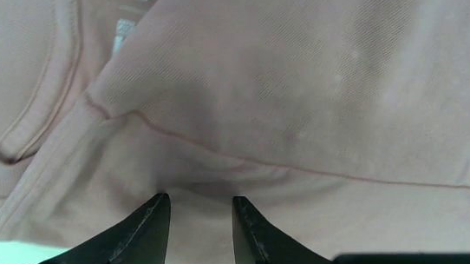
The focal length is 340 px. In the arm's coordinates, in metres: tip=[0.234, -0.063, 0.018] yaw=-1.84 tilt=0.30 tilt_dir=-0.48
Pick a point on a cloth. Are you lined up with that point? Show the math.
Cloth: at (314, 83)
Spot straight below the gripper: (200, 193)
Gap right in the picture ≈ 0.044 m
Gap up in the picture ≈ 0.052 m
Picture right, in the arm's axes = (cos(yaw), sin(yaw)) = (cos(-1.84), sin(-1.84)) = (-0.266, -0.964)
Picture up, in the arm's axes = (-sin(yaw), cos(yaw)) = (0.964, -0.266)
Move = gap right * picture right + gap up * picture up = 0.044 * (-0.266, -0.964) + 0.052 * (0.964, -0.266) = (0.038, -0.056) m
Target = tip + move = (0.234, -0.063) + (0.038, -0.056) = (0.272, -0.119) m
Distance to move = sqrt(0.038^2 + (-0.056)^2) = 0.068 m
Lined up (within 0.02 m)? 0.068 >= 0.02, so no
